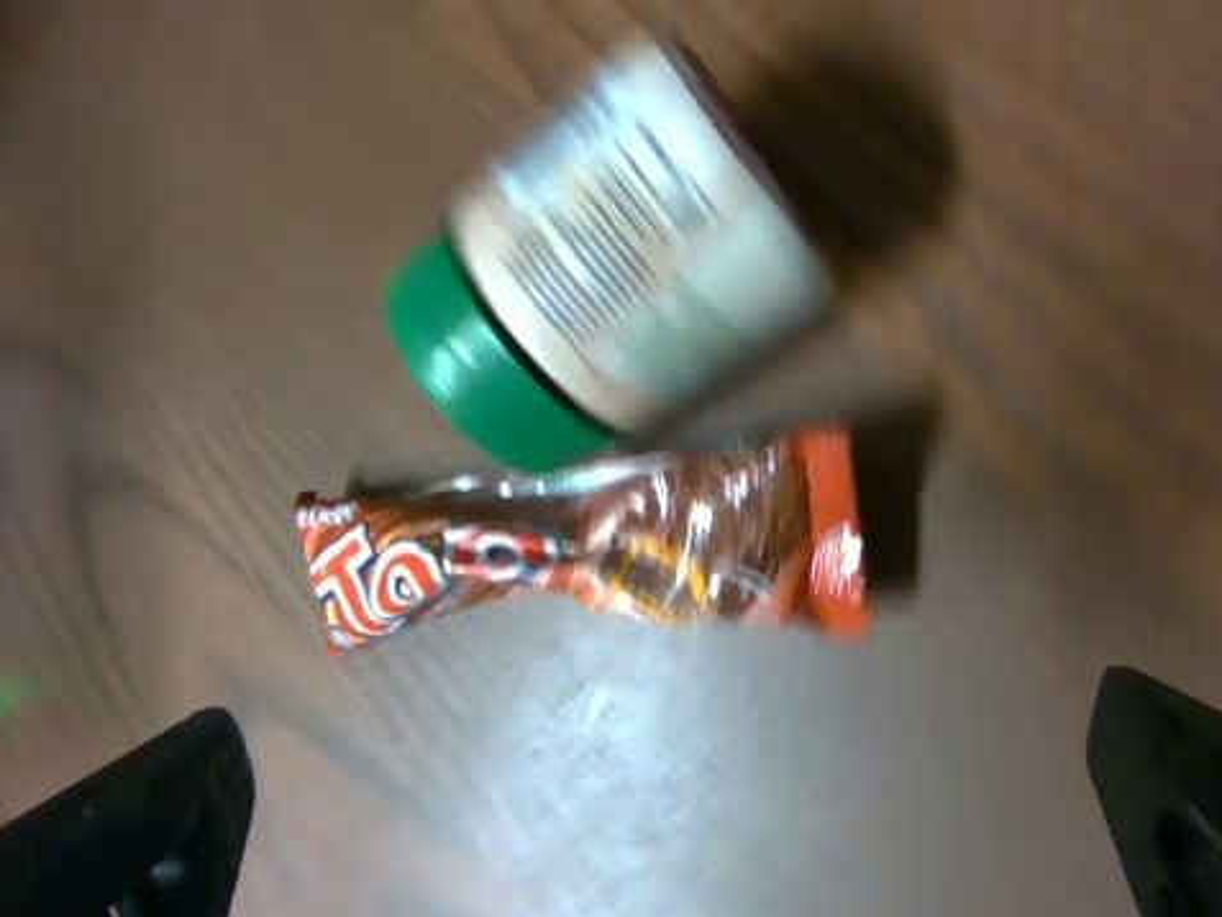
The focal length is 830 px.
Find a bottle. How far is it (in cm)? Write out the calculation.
Position in the image: (618, 270)
Edge pixels: (424, 386), (754, 160)
Apparent span = sqrt((754 - 424)**2 + (386 - 160)**2) = 400 px
Real span ~ 8.3 cm
Depth = focal length * real span / apparent span = 830 * 8.3 / 400 = 17.2 cm
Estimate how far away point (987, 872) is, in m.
0.191
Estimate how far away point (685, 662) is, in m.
0.220
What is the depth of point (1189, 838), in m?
0.079
